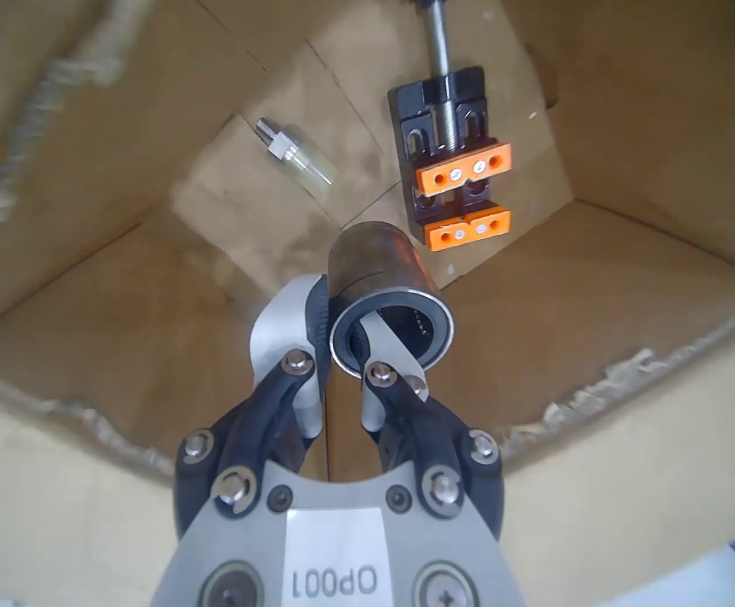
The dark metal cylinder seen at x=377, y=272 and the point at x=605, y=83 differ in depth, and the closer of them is the dark metal cylinder seen at x=377, y=272.
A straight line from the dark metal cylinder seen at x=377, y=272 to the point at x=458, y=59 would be 16.8 cm long.
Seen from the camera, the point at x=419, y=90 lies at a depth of 17.7 cm.
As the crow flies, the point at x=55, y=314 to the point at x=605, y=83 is 31.3 cm.
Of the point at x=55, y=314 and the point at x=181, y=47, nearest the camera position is the point at x=181, y=47.
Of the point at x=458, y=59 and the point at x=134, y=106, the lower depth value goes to the point at x=134, y=106.
